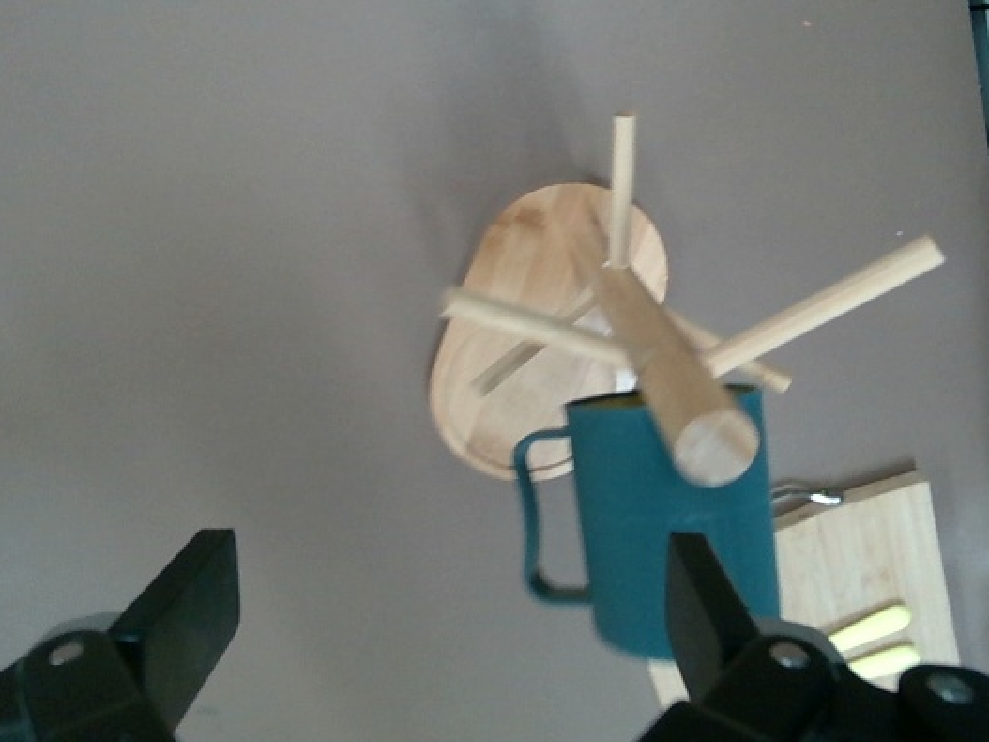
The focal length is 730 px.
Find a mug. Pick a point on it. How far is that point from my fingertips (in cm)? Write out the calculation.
Where the fingertips would meet: at (451, 574), depth ≈ 16.4 cm
Mug: at (631, 493), depth ≈ 26.4 cm
Forward = object depth - fingertip depth = 26.4 - 16.4 = 10.0 cm
Right of the fingertips ≈ 5.9 cm
Down from the fingertips ≈ 0.8 cm
Total distance = √(forward² + right² + down²) = √(10.0² + 5.9² + 0.8²) = 11.6 cm
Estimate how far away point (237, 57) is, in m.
0.447
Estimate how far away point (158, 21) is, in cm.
44.0
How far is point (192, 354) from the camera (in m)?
0.504
